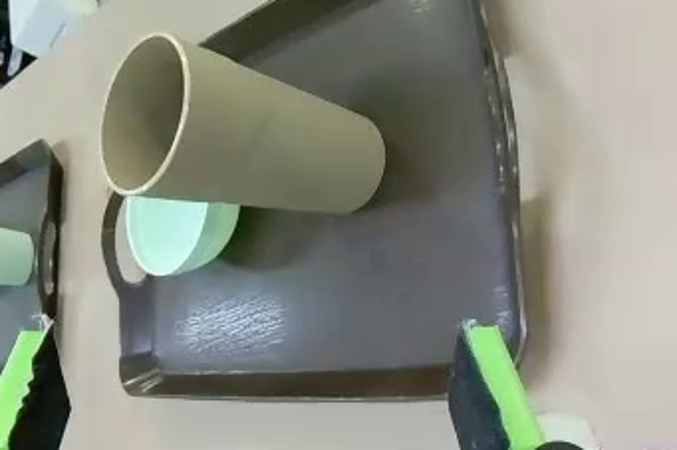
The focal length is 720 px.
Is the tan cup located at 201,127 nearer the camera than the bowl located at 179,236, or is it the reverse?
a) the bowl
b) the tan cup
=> b) the tan cup
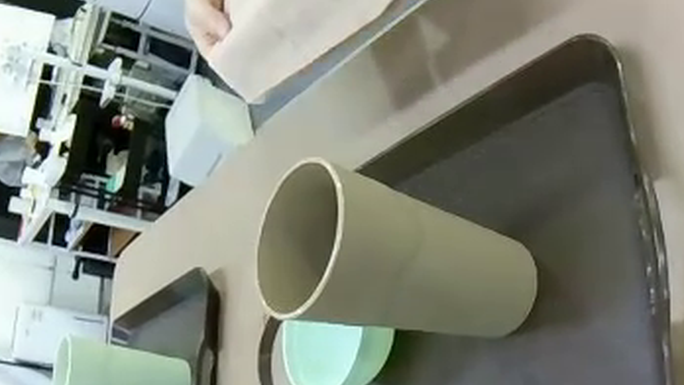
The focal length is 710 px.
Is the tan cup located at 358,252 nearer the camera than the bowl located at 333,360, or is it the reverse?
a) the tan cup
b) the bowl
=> a) the tan cup
